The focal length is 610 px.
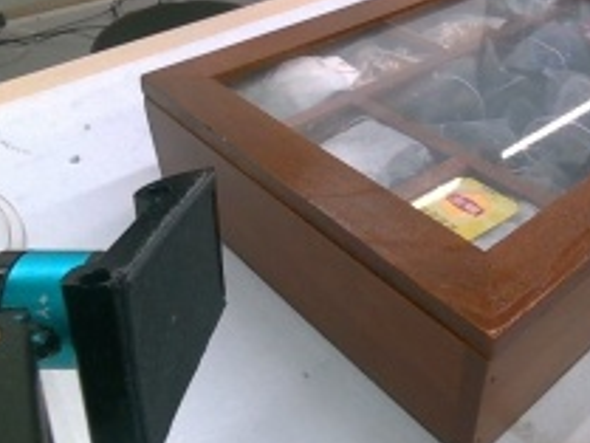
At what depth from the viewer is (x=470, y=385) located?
16.1cm

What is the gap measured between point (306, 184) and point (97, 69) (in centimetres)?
29.9

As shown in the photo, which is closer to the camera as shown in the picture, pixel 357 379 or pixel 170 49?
pixel 357 379

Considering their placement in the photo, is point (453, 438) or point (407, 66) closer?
point (453, 438)

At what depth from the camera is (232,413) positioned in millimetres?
207

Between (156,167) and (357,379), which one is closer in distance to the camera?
(357,379)

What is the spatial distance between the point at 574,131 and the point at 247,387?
0.523 feet

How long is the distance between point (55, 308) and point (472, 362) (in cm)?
10.8

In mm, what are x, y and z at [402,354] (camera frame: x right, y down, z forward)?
(33, 40, 184)

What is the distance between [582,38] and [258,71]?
16.7cm

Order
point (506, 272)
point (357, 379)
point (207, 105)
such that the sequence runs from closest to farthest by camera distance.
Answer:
point (506, 272) → point (357, 379) → point (207, 105)

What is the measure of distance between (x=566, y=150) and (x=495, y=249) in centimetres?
7.8

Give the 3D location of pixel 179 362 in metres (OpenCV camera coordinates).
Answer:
(-0.016, 0.020, 0.092)

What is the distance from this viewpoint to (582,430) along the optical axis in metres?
0.189

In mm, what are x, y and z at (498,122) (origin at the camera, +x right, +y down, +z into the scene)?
(83, -40, 242)

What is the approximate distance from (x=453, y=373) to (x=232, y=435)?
7.7cm

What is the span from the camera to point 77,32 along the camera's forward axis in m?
2.249

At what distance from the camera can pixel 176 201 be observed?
0.096 meters

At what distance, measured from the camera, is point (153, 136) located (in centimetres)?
28.7

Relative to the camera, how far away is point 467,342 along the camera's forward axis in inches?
6.11

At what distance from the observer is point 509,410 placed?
7.13 inches

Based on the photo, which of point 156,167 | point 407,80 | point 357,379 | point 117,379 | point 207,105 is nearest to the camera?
point 117,379

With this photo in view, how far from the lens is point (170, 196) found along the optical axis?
100mm
